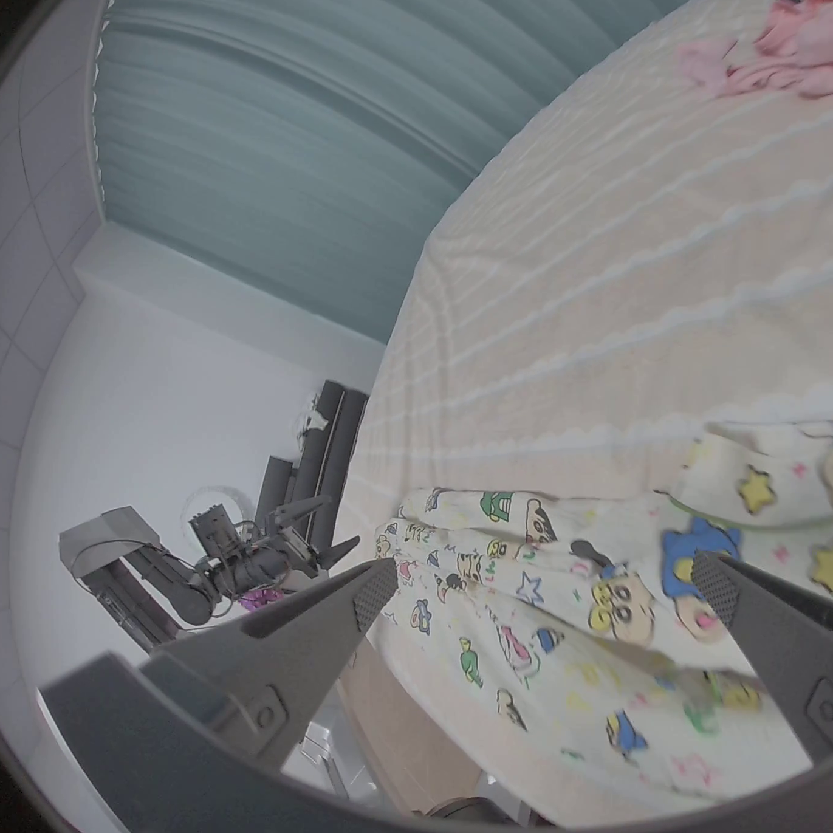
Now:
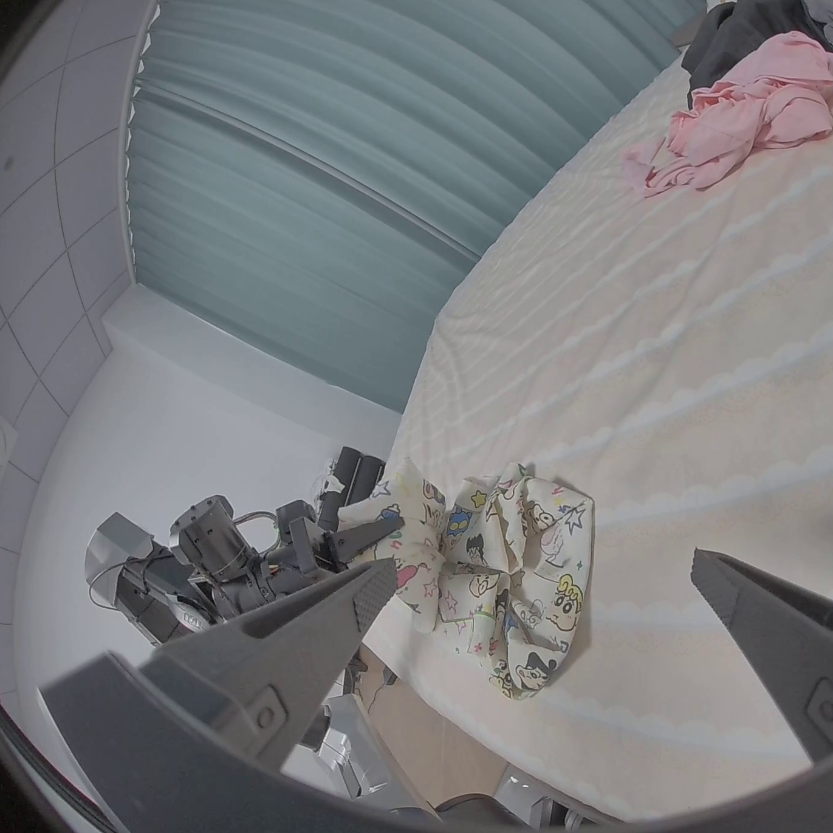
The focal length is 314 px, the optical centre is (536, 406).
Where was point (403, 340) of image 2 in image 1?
[391, 265]
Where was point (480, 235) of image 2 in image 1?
[480, 147]
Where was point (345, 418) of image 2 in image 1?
[329, 350]
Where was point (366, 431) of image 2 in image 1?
[349, 365]
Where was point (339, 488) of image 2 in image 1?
[322, 424]
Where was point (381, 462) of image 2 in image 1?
[364, 397]
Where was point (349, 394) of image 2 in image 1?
[333, 323]
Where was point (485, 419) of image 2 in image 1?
[482, 367]
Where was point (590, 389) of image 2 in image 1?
[653, 347]
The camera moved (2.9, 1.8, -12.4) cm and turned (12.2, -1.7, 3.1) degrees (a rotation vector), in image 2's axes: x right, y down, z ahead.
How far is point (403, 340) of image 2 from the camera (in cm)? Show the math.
Match in image 1: (391, 265)
Lens distortion: too large to triangulate
Depth by eye ≈ 195.7 cm
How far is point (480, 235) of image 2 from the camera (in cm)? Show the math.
Match in image 1: (480, 147)
Lens distortion: too large to triangulate
Depth by eye ≈ 142.3 cm
